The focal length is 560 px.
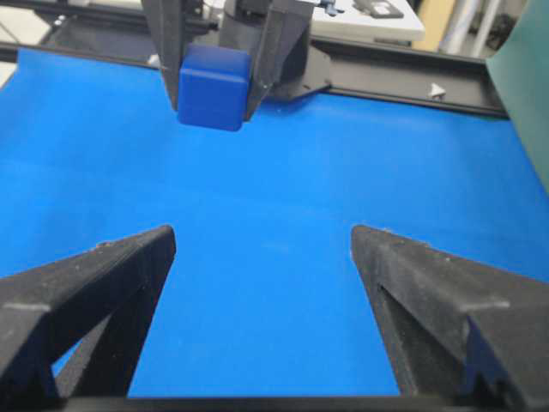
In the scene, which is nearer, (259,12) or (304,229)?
(304,229)

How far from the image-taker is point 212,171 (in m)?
0.620

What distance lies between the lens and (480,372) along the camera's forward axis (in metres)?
0.086

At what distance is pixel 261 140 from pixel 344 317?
0.269 m

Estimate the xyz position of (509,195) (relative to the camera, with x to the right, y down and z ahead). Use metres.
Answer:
(0.288, -0.022, 0.671)

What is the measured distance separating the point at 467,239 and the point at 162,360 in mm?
353

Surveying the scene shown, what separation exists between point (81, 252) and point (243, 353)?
0.567 ft

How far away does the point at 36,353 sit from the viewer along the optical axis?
8.7 centimetres

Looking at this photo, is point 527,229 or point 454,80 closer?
point 527,229

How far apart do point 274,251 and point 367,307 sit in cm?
10.4

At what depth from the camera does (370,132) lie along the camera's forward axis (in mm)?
724

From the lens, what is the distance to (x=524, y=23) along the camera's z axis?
83.6cm

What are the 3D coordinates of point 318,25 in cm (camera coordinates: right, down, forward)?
(9.3, -36.7, 108.7)

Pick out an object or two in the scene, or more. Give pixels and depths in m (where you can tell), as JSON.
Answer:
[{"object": "black frame rail", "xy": [404, 81], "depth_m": 0.844}, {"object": "block", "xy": [212, 86]}]

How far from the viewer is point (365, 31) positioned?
1.115m

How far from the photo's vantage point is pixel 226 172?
62.3 centimetres

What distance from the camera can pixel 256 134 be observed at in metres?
0.688

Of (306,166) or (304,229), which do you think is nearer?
(304,229)
